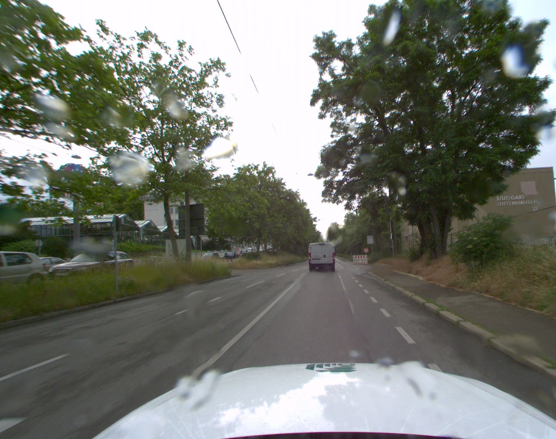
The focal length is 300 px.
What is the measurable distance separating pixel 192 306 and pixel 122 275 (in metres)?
6.12

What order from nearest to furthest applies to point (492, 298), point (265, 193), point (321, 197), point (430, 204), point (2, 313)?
point (492, 298) < point (2, 313) < point (430, 204) < point (321, 197) < point (265, 193)

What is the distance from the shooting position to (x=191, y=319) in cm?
757

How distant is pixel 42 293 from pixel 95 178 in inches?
334

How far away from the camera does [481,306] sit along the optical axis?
6264mm

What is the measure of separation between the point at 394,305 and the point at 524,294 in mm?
3027

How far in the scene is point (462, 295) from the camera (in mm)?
7725

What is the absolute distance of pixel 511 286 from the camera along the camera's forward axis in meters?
6.76

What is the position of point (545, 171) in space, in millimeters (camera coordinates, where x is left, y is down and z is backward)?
(-32079, -5930, -32136)

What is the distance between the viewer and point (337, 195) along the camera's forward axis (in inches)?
729

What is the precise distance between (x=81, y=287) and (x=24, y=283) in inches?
57.0

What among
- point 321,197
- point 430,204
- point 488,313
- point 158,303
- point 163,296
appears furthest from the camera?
point 321,197

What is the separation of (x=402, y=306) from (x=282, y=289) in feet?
19.4

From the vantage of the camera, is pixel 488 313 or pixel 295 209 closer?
pixel 488 313

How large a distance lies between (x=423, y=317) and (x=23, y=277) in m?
11.3

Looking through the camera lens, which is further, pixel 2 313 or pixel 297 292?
pixel 297 292

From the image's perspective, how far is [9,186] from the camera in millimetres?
8885

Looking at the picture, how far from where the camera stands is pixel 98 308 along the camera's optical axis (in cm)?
1061

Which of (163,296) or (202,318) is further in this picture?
(163,296)

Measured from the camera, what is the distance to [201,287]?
603 inches

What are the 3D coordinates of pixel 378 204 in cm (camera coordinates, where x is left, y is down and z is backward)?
(-739, -112, -2126)

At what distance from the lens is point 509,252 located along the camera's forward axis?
341 inches

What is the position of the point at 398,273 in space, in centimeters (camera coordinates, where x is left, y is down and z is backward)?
(-706, 305, -1640)
